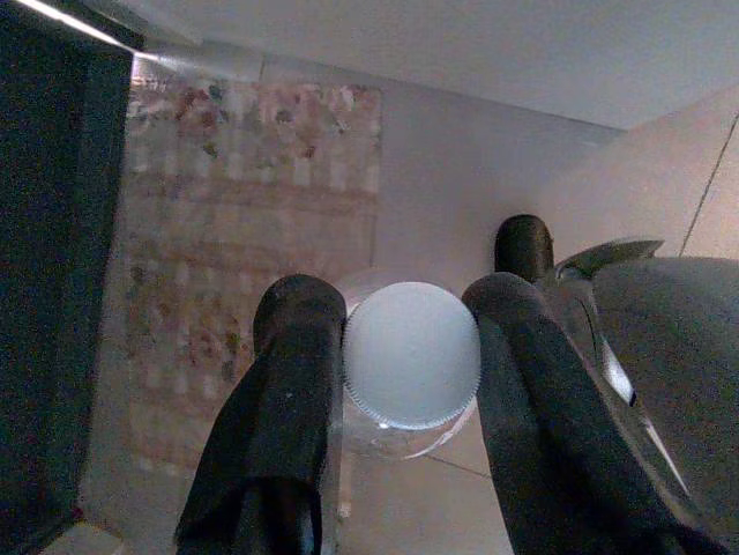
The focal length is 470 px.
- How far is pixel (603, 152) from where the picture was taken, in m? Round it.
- 0.58 metres
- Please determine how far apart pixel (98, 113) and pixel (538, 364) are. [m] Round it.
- 0.78 metres
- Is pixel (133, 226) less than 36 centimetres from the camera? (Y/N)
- N
